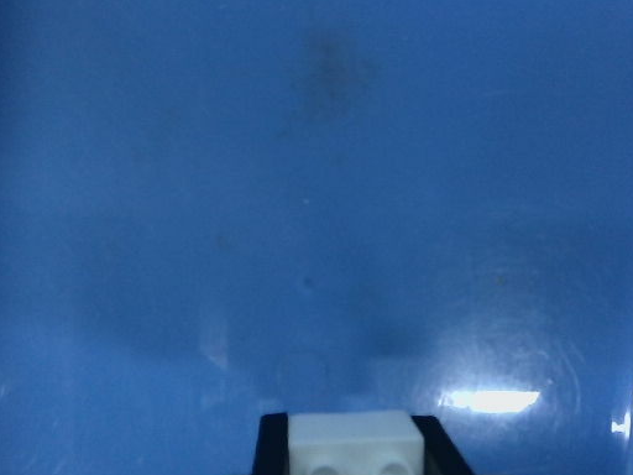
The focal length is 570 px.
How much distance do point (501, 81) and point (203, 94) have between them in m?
0.091

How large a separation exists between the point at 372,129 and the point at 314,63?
2.7cm

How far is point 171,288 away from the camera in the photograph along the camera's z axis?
0.180 m

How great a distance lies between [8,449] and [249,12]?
15.7cm

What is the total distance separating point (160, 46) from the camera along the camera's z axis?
17.3 cm

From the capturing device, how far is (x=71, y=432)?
18.3 centimetres

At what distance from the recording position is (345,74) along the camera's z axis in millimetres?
174

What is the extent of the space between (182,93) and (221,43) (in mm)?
19

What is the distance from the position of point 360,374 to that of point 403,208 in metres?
0.055

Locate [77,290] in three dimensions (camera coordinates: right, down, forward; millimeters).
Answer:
(-75, 16, 179)

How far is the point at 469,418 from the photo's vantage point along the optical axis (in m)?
0.185

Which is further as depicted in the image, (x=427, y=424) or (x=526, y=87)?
(x=526, y=87)

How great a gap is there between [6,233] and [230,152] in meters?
0.074

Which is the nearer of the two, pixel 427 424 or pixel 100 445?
pixel 427 424

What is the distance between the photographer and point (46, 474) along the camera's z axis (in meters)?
0.184

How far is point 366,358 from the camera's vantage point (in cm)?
18.3

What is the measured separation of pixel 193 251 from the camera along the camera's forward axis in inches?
7.03

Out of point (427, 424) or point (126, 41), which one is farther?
point (126, 41)

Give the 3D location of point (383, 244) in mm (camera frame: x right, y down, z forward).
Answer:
(21, 2, 179)

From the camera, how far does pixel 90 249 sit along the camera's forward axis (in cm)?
17.8

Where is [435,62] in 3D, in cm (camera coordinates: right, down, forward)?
(3.6, -5.3, 17.4)
